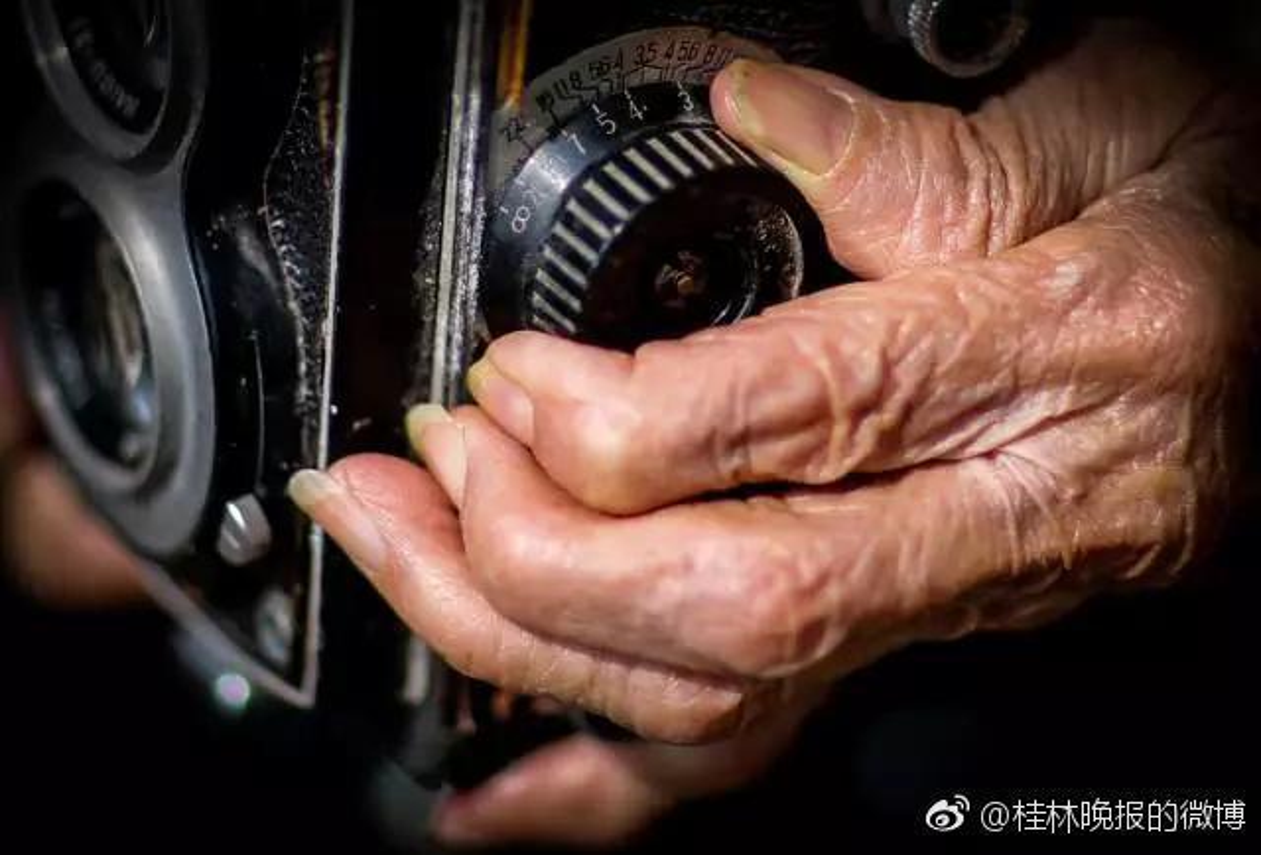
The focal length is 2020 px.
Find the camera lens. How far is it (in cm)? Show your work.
Location: (89, 326)
Endpoints: (50, 186), (132, 467)
Size in pixels = sqrt((132 - 50)^2 + (467 - 186)^2) = 293 px
Physical size ≈ 3.2 cm
Distance = focal length * physical size / size in pixels = 2020 * 3.2 / 293 = 22.1 cm
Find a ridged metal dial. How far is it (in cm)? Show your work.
Location: (643, 227)
Endpoints: (493, 247), (804, 203)
Size in pixels = sqrt((804 - 493)^2 + (247 - 203)^2) = 314 px
Physical size ≈ 2.7 cm
Distance = focal length * physical size / size in pixels = 2020 * 2.7 / 314 = 17.4 cm
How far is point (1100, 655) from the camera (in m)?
0.259
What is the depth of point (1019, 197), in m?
0.190
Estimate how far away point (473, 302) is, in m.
0.180
